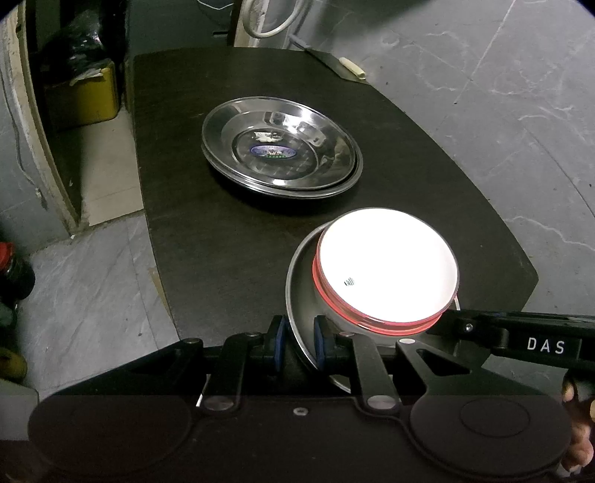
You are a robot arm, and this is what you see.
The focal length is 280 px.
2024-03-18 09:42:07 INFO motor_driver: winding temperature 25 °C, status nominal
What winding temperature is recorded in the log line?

25 °C

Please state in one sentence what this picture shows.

The picture shows a black gripper over a dark table that holds metal plates and a round white item with a red rim.

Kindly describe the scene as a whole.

A dark table with a curved edge stands beside a grey, marble-patterned wall, with shiny metal plates and a white, red-rimmed item resting on it. A black gripper extends into view from the bottom, and part of a hand is visible at the right. To the left, there is a grey tiled floor and a doorway with a yellow container beyond it.

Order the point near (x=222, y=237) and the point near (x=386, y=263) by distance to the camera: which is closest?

the point near (x=386, y=263)

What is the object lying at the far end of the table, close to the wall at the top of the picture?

It appears to be a knife or cleaver with a pale handle.

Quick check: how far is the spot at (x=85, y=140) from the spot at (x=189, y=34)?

931 millimetres

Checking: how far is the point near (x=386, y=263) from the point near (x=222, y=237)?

134 millimetres

